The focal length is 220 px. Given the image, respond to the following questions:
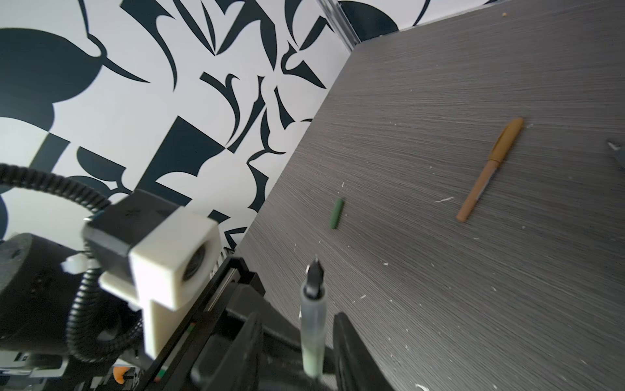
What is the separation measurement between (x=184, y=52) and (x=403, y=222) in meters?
0.58

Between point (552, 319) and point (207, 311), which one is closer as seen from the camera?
point (207, 311)

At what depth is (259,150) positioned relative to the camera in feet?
2.20

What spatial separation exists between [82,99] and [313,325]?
0.62m

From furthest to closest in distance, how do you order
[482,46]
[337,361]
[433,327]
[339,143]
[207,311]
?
[339,143] → [482,46] → [433,327] → [207,311] → [337,361]

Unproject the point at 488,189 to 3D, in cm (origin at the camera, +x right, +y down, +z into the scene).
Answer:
(23.8, -1.0, 27.3)

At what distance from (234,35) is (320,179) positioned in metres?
0.40

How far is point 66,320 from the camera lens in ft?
0.43

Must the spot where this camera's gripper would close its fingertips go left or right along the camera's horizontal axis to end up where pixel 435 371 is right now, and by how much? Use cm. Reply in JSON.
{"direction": "right", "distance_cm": 15.2}

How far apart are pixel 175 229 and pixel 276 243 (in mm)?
446

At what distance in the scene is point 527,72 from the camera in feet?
0.97

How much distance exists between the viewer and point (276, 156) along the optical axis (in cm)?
70.5

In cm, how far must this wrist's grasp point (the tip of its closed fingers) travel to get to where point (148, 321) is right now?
7.5

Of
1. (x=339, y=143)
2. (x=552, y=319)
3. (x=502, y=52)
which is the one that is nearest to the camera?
(x=552, y=319)

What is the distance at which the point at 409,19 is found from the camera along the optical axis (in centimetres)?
52.4

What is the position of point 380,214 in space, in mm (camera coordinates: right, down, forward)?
(137, 26, 365)

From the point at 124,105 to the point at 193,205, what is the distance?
270 millimetres

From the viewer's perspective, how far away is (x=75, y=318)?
11.7 centimetres

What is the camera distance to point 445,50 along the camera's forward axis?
410 mm

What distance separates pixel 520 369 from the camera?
7.87 inches

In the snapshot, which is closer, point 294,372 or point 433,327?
point 294,372

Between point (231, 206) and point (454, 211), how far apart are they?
0.58m

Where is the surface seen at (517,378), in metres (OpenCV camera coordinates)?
(0.200, 0.153, 0.199)

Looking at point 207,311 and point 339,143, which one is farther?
point 339,143

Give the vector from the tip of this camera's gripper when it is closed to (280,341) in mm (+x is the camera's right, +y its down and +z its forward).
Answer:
(-10, 31, 37)

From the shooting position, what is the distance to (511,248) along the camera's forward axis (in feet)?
0.78

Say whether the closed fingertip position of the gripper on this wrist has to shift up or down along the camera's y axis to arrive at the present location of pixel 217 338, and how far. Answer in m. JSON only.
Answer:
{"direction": "down", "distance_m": 0.028}
